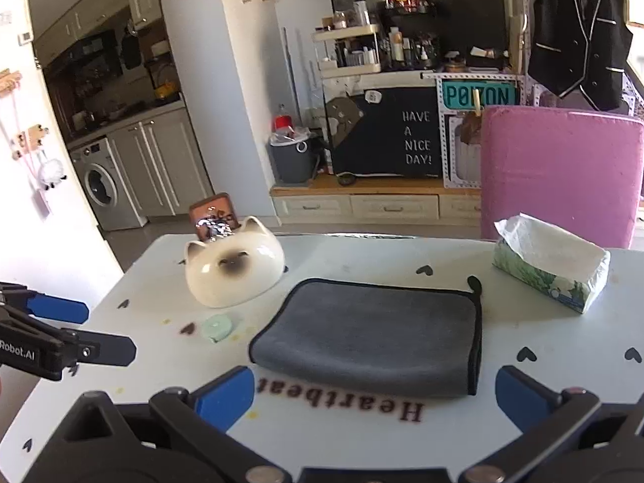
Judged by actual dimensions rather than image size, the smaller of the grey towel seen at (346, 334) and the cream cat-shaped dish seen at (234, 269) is the cream cat-shaped dish.
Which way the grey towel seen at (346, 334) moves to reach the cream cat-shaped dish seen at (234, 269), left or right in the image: left.
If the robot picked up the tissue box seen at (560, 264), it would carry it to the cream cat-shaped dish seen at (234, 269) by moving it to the left in the frame.
